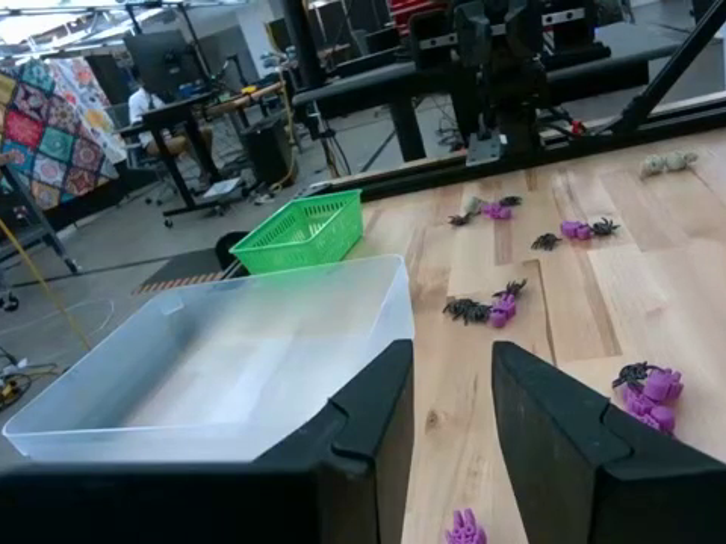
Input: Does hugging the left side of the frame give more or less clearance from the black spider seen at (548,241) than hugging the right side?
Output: More
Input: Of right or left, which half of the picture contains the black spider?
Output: Right
